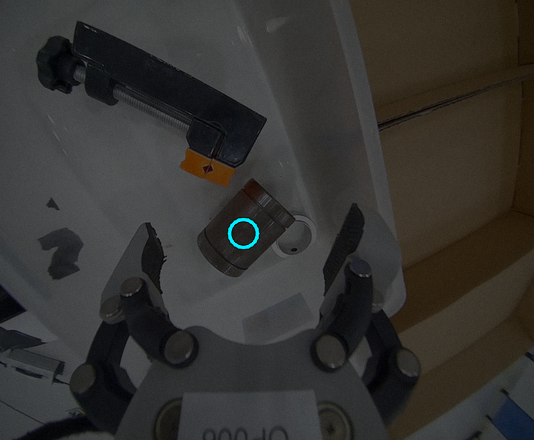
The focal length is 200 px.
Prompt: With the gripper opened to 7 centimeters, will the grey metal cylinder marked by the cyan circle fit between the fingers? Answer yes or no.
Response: yes

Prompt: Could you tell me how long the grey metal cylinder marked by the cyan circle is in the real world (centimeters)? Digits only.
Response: 7.0

